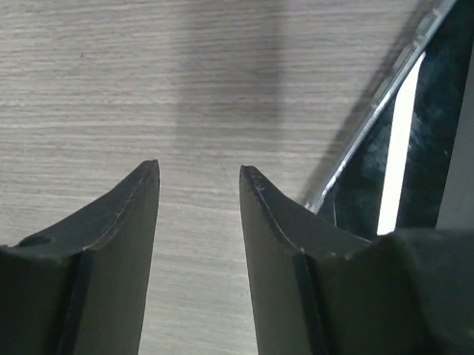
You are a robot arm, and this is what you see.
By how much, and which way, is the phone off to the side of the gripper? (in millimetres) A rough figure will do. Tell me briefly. Something like 96 mm right.
